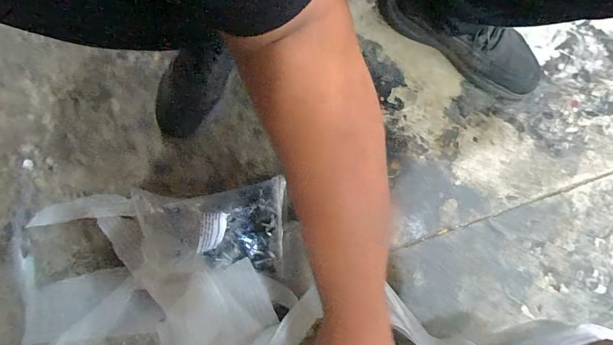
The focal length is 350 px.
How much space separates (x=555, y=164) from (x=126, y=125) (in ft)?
2.381

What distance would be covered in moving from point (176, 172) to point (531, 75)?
0.606 m

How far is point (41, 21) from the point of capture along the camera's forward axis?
28.2 cm

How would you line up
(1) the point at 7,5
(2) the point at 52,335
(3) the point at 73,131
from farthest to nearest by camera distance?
(3) the point at 73,131, (2) the point at 52,335, (1) the point at 7,5

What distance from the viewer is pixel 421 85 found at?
23.57 inches

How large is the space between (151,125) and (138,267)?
0.239 meters

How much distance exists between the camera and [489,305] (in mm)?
517

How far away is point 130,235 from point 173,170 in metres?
0.118

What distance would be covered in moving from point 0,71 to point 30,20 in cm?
47.8

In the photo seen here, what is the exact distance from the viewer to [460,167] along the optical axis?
569mm

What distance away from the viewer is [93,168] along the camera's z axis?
585 millimetres

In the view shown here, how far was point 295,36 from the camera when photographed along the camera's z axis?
0.827 feet

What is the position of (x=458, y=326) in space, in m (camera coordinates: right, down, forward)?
(0.224, 0.226, 0.508)

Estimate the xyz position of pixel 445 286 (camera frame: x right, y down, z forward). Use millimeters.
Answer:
(211, 173, 527)

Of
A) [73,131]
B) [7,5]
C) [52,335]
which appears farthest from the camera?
[73,131]

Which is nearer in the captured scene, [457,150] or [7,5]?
[7,5]

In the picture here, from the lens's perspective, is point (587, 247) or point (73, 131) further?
point (73, 131)

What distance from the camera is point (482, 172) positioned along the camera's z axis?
1.852 ft

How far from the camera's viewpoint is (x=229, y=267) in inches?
20.10

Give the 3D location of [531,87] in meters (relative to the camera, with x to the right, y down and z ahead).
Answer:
(0.370, -0.140, 0.568)

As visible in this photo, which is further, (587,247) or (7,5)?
(587,247)

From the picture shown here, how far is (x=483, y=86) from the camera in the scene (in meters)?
0.609

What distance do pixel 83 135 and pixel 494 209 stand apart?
0.693 meters
